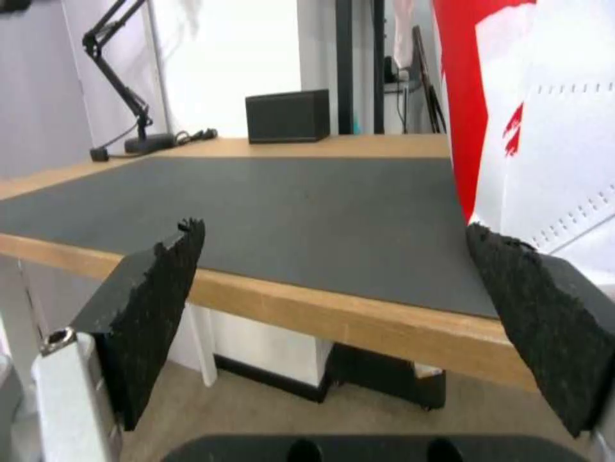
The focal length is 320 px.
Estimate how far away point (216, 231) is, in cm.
38.0
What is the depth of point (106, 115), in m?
1.235
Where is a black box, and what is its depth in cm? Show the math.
Location: (282, 117)
Endpoints: (247, 121), (328, 114)
Size in pixels = √((328 − 247)² + (121 − 114)²) = 81 px
Real size ≈ 22.2 cm
Depth = focal length × real size ÷ size in pixels = 320 × 22.2 ÷ 81 = 87.7 cm
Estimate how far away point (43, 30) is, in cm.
110.8
